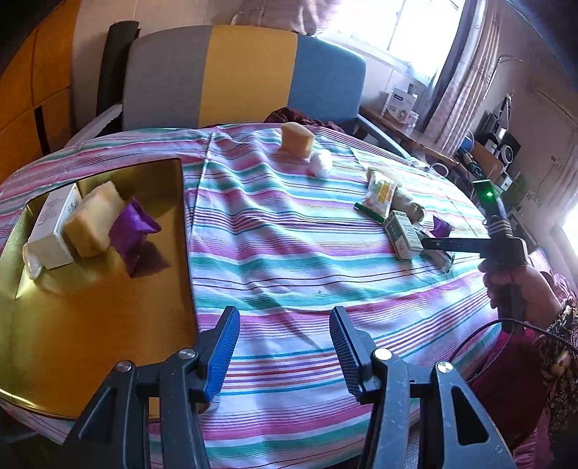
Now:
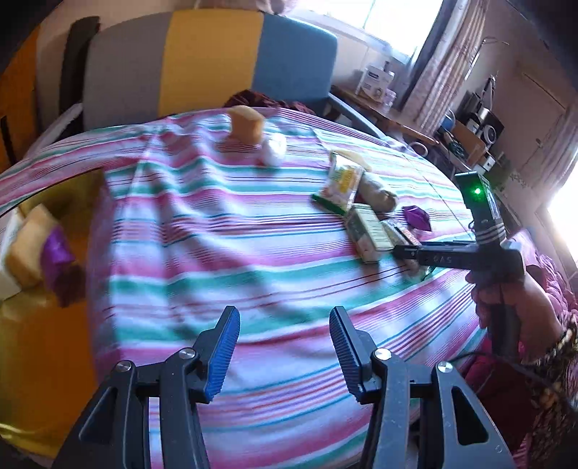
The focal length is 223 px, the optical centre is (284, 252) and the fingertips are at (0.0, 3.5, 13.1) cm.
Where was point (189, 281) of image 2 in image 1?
[263, 261]
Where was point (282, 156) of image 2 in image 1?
[329, 169]
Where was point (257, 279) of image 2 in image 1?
[321, 263]
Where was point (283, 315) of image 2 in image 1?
[342, 292]
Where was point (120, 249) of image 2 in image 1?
[195, 231]
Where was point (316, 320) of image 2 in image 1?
[368, 299]
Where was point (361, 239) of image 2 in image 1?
[398, 240]
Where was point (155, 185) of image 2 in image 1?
[221, 182]
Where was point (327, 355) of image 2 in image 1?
[379, 326]
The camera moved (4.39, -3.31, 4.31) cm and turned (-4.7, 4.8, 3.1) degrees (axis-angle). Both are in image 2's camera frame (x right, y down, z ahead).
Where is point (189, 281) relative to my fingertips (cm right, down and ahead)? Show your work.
In image 1: (263, 261)
Lens distortion: too large to triangulate
Estimated depth ~ 18.2 cm
Right of the camera ~ -8.3 cm
Down from the camera ~ 2.6 cm
From the fingertips = (right, down, depth) - fingertips = (-8.3, 2.6, 18.2) - (0.0, 3.5, 13.1) = (-8.3, -0.9, 5.1) cm
Between the fingers? no
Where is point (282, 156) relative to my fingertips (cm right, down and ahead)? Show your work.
In image 1: (329, 169)
Lens distortion: too large to triangulate
Estimated depth ~ 31.6 cm
Right of the camera ~ -0.3 cm
Down from the camera ~ -14.6 cm
From the fingertips = (right, down, depth) - fingertips = (-0.3, -14.6, 31.6) - (0.0, 3.5, 13.1) = (-0.3, -18.1, 18.5) cm
Between the fingers? no
